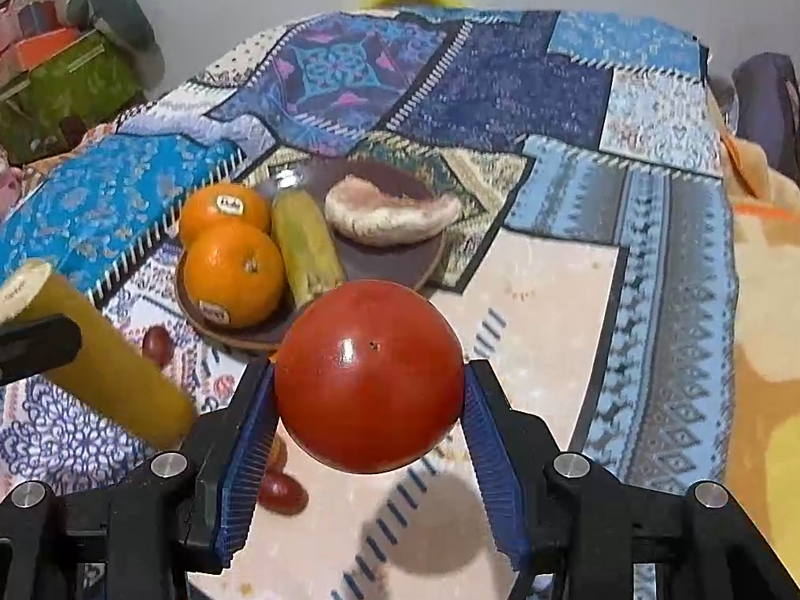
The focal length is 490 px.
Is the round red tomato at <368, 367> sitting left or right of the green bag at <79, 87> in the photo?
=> Right.
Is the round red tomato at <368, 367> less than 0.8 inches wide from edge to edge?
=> No.
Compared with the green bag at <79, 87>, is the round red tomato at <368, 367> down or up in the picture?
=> Down.
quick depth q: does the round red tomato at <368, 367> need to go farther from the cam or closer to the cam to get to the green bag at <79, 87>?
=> Farther.
